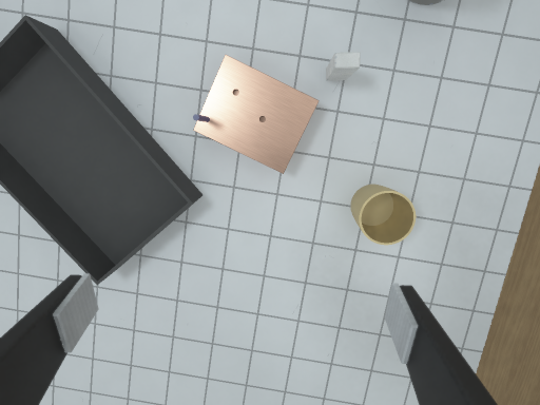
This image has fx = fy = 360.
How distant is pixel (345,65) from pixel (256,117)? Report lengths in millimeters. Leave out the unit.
95
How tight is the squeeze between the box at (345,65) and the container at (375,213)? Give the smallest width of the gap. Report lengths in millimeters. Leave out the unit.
109
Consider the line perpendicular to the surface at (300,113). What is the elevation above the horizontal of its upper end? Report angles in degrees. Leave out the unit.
90
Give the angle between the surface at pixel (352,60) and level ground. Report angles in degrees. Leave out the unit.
1
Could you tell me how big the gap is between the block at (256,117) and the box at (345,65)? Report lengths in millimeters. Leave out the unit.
25
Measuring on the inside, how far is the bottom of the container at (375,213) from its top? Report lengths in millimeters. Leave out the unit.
56
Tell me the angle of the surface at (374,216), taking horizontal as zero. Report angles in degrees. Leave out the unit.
0
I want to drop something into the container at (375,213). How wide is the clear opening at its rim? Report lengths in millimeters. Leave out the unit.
48
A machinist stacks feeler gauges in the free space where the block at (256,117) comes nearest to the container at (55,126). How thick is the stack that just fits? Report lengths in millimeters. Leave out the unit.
46
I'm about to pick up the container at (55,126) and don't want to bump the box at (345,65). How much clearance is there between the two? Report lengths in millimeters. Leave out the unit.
179
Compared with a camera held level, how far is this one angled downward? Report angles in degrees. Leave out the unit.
79
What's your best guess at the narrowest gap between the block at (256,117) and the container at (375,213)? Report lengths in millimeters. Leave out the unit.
78
